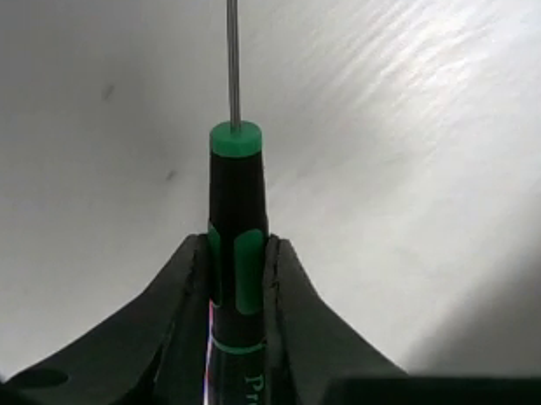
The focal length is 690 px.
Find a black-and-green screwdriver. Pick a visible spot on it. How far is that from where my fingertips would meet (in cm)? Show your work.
Where the fingertips would meet: at (240, 256), depth ≈ 14.9 cm
Black-and-green screwdriver: at (239, 222), depth ≈ 13.6 cm
Forward = object depth - fingertip depth = 13.6 - 14.9 = -1.3 cm
Right of the fingertips ≈ 0.0 cm
Down from the fingertips ≈ -0.8 cm
Straight-line distance = sqrt(forward^2 + right^2 + down^2) = sqrt((-1.3)^2 + 0.0^2 + (-0.8)^2) = 1.5 cm
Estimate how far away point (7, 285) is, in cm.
25.1
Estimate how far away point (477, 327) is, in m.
0.261
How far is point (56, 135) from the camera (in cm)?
23.7
